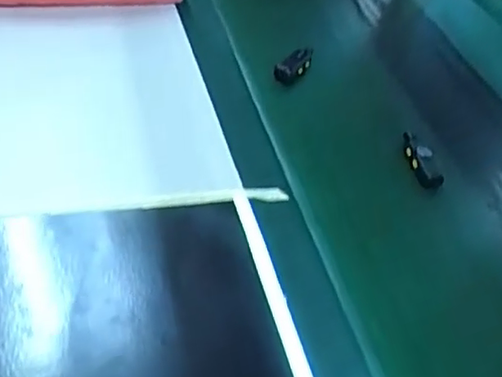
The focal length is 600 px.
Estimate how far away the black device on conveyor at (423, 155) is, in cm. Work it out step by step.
Opposite edges: (406, 131), (435, 190)
Real size: about 5.2 cm
Size in the image = sqrt((435 - 406)^2 + (190 - 131)^2) = 66 px
Depth = focal length * real size / size in the image = 600 * 5.2 / 66 = 47.3 cm
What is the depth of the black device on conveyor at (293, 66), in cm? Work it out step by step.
Opposite edges: (275, 79), (313, 50)
Real size: about 4.3 cm
Size in the image = sqrt((313 - 275)^2 + (79 - 50)^2) = 48 px
Depth = focal length * real size / size in the image = 600 * 4.3 / 48 = 53.8 cm
